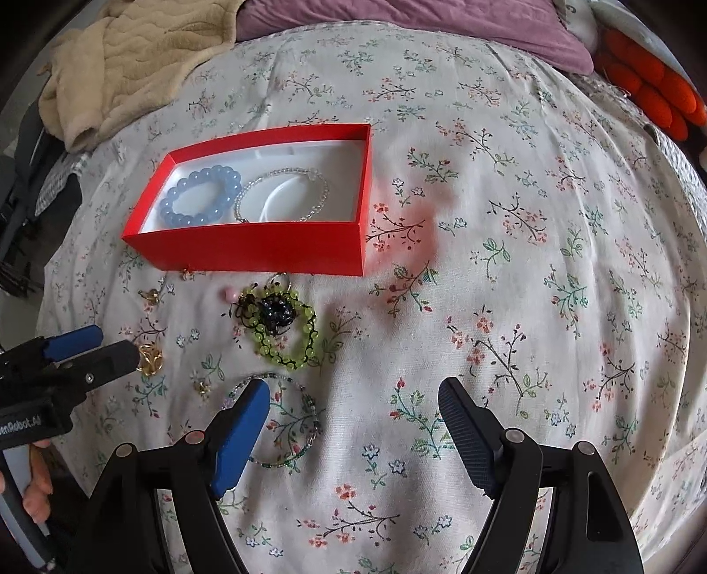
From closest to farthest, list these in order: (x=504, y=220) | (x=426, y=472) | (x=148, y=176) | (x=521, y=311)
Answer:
1. (x=426, y=472)
2. (x=521, y=311)
3. (x=504, y=220)
4. (x=148, y=176)

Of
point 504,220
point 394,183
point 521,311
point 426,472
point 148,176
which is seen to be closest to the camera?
point 426,472

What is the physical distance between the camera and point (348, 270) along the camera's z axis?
0.560 ft

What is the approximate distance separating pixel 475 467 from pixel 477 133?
27.6 centimetres

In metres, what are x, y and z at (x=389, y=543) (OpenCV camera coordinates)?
(0.022, 0.144, 0.122)

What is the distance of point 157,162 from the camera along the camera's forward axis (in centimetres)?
23.8

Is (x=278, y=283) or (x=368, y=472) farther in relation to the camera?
(x=278, y=283)

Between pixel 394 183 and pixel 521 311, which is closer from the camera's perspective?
pixel 521 311

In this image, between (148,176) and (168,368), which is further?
(148,176)

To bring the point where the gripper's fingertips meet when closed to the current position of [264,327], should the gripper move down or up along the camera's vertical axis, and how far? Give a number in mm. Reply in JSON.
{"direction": "up", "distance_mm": 26}

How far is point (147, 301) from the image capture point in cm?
18.5

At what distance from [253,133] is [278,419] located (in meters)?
0.201

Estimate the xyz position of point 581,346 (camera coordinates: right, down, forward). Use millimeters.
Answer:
(166, 26, 147)

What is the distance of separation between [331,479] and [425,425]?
2.51 inches

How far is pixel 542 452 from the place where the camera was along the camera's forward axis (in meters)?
0.061

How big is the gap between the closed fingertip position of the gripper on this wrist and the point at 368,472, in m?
0.059

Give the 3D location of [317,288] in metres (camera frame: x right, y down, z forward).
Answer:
(-0.025, -0.015, 0.179)

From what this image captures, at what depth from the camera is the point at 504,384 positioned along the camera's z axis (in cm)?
14.6

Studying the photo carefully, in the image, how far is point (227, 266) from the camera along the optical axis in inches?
7.04

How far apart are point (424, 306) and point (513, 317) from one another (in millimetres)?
62

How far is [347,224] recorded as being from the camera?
0.126 metres

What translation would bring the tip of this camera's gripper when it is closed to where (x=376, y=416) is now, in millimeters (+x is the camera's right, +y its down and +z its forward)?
(12, 25, 20)

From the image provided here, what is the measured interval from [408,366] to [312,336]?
62 millimetres

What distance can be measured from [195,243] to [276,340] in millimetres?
83

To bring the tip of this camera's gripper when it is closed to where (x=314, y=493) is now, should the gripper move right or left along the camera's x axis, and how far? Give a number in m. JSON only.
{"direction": "left", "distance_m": 0.025}

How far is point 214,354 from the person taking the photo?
170 millimetres

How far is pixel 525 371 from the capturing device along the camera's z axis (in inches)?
5.79
